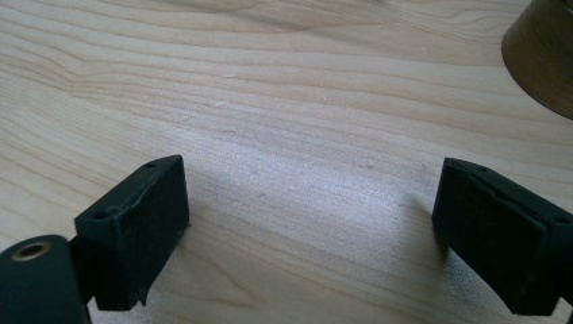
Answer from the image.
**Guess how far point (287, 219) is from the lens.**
10.0 centimeters

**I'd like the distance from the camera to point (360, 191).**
10.4 centimeters

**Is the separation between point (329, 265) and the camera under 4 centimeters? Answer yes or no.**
No

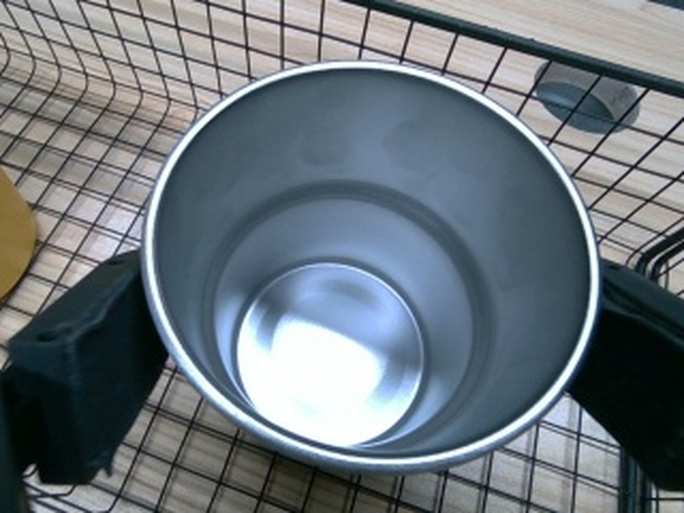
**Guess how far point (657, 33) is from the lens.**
24.9 centimeters

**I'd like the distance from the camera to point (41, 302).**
15.4 centimeters

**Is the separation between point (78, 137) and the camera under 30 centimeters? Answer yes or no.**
Yes

